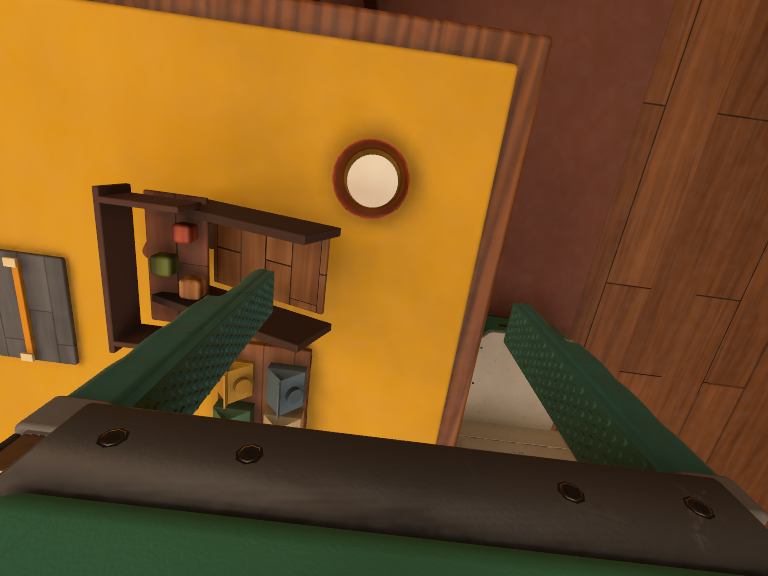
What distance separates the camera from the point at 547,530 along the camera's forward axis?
0.200 feet

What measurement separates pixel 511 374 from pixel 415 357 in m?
0.756

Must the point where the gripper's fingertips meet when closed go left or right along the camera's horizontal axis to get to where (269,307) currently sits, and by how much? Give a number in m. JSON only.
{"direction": "left", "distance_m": 0.065}

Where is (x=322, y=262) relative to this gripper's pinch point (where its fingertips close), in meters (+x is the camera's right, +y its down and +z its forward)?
(-0.095, -0.048, 0.354)

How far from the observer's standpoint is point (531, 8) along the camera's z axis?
118.9 cm

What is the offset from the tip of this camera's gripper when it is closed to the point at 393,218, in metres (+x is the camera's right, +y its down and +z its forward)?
(0.012, -0.131, 0.451)

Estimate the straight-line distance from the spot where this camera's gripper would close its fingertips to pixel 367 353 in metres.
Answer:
0.550

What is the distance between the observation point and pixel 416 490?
0.065m

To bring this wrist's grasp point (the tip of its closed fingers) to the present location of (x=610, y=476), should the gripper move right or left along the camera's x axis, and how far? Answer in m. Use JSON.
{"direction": "right", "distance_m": 0.040}

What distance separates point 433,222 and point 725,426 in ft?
6.186

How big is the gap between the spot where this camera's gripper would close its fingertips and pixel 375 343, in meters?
0.538

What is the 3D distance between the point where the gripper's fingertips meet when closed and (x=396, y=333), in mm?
527

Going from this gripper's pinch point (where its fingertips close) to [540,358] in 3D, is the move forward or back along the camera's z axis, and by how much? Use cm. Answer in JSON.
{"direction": "back", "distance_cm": 4.3}

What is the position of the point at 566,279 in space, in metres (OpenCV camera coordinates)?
(0.704, -0.033, 1.465)

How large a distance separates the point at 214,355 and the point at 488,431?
1406mm

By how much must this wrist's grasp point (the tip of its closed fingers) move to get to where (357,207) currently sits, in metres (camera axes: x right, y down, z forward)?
(-0.049, -0.147, 0.436)

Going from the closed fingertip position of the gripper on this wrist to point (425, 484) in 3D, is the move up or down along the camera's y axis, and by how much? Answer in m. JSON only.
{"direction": "down", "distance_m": 0.024}

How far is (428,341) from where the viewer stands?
0.732 metres

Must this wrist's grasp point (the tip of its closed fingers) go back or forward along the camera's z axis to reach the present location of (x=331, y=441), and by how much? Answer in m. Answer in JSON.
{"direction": "back", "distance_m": 0.135}

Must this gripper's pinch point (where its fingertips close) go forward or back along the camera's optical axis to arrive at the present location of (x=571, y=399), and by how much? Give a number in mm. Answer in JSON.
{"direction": "back", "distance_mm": 72}
